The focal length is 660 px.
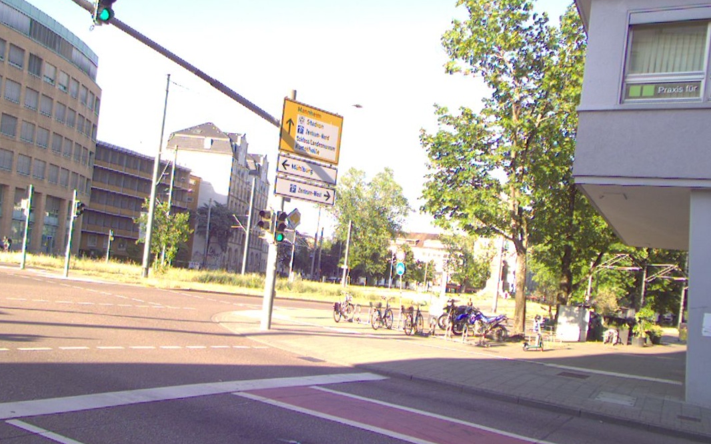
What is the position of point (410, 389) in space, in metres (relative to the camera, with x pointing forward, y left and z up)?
(11.26, -0.94, -2.78)

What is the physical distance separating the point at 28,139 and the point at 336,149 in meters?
63.6

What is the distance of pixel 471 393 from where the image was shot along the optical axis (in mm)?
11729

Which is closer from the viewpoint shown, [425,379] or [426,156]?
[425,379]

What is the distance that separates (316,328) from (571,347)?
12.3 meters

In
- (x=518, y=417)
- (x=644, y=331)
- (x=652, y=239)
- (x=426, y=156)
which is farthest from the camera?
(x=644, y=331)

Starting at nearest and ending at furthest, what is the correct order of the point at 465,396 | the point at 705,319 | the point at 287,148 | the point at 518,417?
the point at 518,417 < the point at 465,396 < the point at 705,319 < the point at 287,148

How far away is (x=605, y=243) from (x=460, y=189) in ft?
43.7

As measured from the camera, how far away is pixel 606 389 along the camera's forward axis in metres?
13.8

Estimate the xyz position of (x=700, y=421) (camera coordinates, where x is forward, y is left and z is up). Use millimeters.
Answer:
(11176, -5721, -3219)

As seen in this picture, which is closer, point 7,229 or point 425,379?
point 425,379

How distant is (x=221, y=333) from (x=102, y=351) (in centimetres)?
581

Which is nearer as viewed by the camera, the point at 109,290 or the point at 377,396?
the point at 377,396

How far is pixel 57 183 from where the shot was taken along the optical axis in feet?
251

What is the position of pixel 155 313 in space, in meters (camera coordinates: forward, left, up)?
(17.96, 5.61, -2.46)

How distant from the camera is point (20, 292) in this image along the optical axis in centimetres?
1782

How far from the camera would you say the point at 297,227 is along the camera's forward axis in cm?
1818

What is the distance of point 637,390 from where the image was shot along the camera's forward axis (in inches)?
562

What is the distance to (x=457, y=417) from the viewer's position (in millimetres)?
8887

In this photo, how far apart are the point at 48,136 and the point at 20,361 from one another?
243 ft

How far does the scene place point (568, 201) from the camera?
120ft

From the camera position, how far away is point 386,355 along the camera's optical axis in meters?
15.2

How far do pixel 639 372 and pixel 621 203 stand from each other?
5965 millimetres
